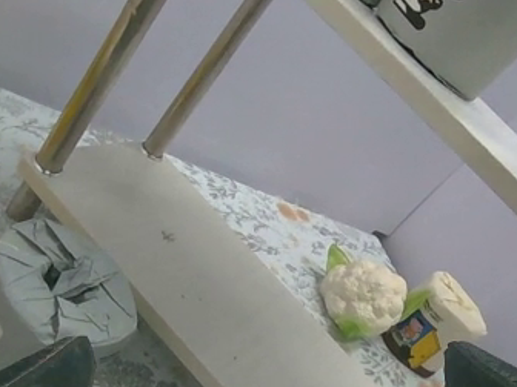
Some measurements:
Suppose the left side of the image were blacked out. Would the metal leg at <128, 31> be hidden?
Yes
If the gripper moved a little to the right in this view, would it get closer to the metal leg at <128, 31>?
No
